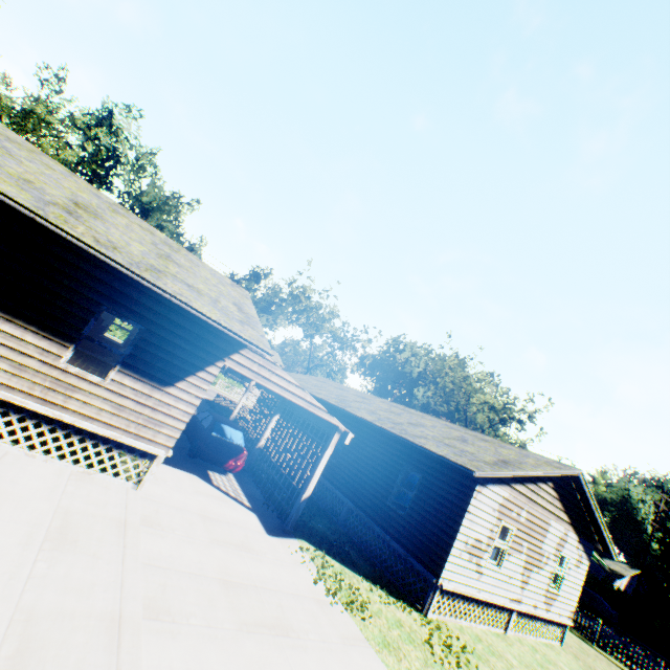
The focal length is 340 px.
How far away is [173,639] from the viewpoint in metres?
4.85

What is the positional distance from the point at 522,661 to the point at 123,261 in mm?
16489

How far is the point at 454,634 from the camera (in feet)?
32.9

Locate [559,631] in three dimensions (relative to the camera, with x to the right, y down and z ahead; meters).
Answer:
(10.08, 13.32, 15.03)

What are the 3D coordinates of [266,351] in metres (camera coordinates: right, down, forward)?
(-1.72, 0.41, 8.39)

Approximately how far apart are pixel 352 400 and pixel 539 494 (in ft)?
32.7

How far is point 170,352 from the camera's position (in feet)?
27.9

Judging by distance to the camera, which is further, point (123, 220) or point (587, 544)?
point (587, 544)

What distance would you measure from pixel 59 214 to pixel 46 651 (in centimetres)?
713

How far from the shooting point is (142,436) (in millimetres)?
8297

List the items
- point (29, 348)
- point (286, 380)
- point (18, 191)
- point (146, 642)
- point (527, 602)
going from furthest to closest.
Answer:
point (527, 602) → point (286, 380) → point (29, 348) → point (18, 191) → point (146, 642)

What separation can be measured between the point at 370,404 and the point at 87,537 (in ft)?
49.7

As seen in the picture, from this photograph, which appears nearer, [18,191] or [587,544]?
[18,191]

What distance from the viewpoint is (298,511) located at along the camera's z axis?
1082 cm

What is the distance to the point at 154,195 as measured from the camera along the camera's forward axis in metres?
71.4

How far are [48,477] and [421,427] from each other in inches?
515

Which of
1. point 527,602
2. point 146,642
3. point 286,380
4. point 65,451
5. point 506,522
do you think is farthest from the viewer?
point 527,602

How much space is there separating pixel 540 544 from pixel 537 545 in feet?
0.75

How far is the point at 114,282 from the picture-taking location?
781 centimetres

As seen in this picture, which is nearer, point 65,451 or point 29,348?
point 29,348

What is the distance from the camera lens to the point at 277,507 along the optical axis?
12.6m

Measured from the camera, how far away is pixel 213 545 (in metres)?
7.74

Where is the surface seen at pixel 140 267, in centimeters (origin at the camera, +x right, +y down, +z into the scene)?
(-427, -148, 737)
